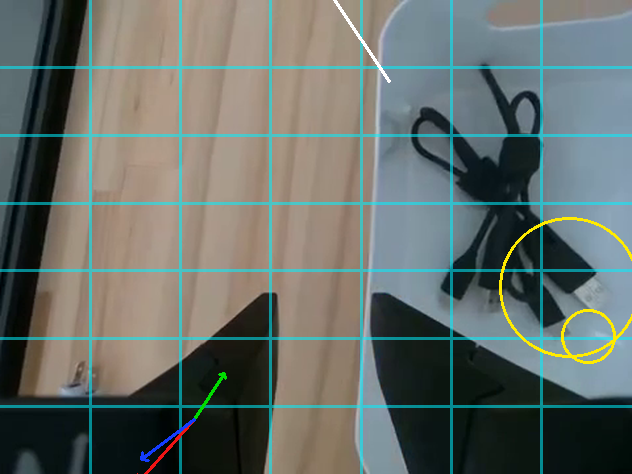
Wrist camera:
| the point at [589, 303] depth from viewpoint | 20.5cm |
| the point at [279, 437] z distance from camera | 24.1cm |
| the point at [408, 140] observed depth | 23.7cm |
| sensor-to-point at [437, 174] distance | 23.3cm |
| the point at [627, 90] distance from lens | 21.5cm |
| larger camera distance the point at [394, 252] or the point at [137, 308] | the point at [137, 308] |
